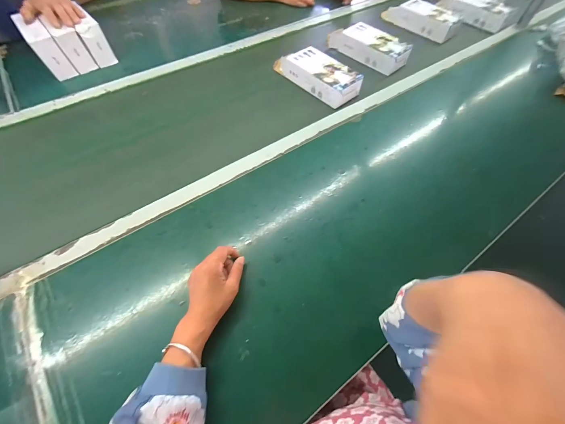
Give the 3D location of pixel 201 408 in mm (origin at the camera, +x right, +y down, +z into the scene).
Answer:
(-99, 239, 297)

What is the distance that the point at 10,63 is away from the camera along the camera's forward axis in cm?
73.3

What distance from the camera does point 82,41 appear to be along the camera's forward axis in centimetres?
65.9

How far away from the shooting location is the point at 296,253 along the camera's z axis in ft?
1.434

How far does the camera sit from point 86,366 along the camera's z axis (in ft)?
1.117

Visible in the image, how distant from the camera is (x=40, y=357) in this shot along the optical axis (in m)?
0.343

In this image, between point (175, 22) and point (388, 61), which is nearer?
point (388, 61)

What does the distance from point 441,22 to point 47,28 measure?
44.96 inches

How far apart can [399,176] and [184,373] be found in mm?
523

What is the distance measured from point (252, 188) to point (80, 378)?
0.387 metres

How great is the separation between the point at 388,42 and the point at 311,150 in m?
0.461

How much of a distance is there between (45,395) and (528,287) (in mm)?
529

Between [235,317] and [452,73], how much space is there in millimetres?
950

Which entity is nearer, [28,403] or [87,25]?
[28,403]

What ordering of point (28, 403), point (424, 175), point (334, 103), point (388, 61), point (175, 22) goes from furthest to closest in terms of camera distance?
1. point (175, 22)
2. point (388, 61)
3. point (334, 103)
4. point (424, 175)
5. point (28, 403)

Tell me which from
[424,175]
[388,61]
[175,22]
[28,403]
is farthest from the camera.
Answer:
[175,22]

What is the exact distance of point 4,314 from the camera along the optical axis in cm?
36.4

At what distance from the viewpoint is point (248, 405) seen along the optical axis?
322 millimetres

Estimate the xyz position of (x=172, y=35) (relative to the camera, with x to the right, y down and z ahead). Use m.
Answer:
(-0.457, -0.733, 1.015)

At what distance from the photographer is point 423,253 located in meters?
0.430

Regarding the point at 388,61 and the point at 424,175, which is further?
the point at 388,61

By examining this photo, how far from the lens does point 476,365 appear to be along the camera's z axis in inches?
4.34

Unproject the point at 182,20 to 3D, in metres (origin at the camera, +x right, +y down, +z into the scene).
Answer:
(-0.420, -0.799, 1.019)
